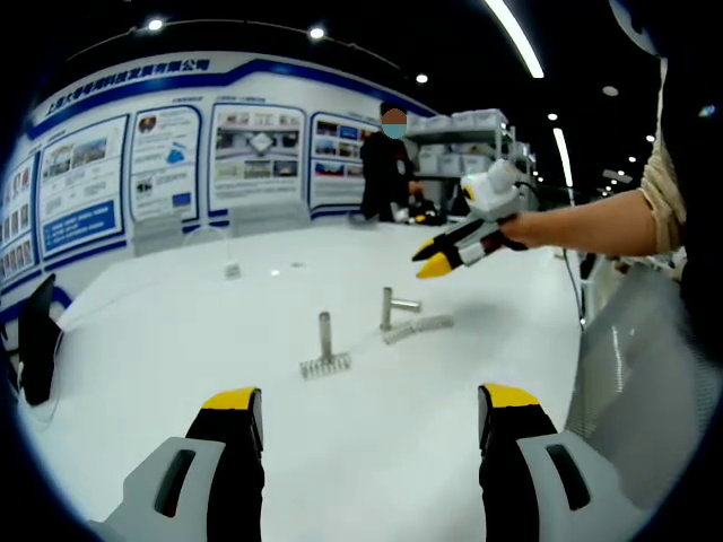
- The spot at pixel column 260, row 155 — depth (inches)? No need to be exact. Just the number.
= 73
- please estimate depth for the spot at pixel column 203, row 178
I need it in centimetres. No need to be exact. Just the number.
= 160
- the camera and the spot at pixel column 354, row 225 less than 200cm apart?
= yes
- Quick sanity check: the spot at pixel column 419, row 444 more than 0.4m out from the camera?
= no
